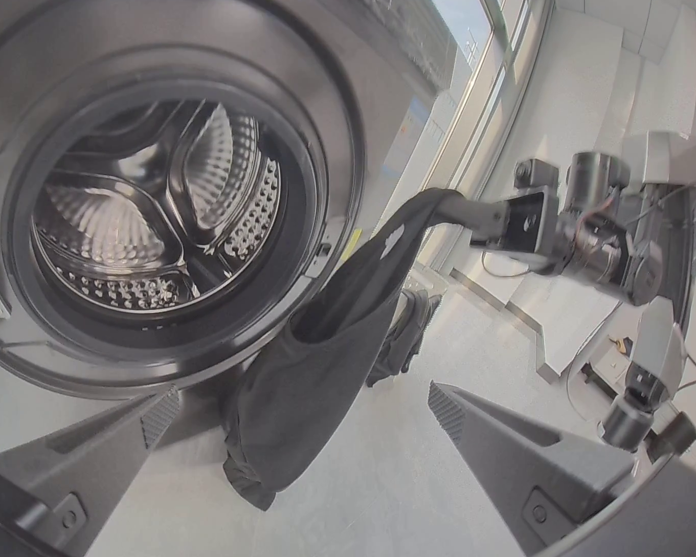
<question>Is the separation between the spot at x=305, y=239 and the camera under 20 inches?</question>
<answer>Yes.</answer>
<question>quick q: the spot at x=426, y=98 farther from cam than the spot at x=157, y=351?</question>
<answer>Yes.</answer>
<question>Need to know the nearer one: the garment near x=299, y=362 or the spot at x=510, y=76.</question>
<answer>The garment near x=299, y=362.</answer>
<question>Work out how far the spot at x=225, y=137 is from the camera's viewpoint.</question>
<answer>17.7 inches.</answer>
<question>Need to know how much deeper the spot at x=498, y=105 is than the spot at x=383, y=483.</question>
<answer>43.1 inches.</answer>
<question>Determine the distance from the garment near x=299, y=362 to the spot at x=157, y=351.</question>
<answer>7.4 inches.</answer>
